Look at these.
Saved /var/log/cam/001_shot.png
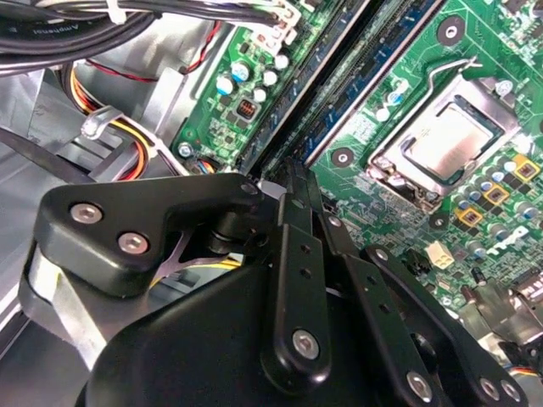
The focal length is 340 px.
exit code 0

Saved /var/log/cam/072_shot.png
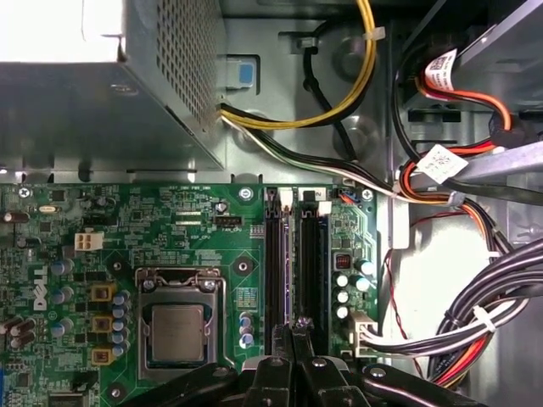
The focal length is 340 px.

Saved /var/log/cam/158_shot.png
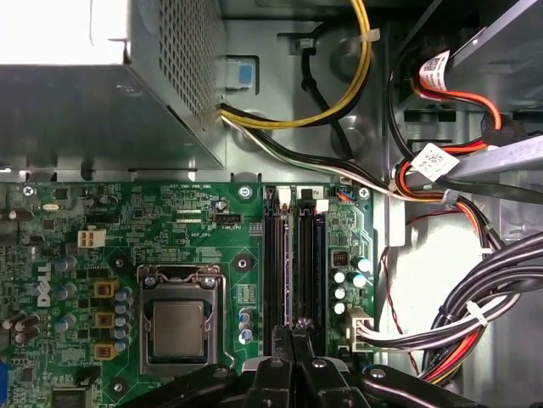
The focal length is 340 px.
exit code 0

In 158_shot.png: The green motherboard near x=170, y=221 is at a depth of 20.6 cm.
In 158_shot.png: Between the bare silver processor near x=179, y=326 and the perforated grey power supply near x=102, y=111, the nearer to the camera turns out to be the perforated grey power supply.
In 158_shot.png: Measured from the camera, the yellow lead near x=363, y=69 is 15.2 cm away.
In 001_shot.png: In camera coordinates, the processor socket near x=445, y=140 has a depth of 16.9 cm.
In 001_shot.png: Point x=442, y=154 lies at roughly 17.3 cm from the camera.
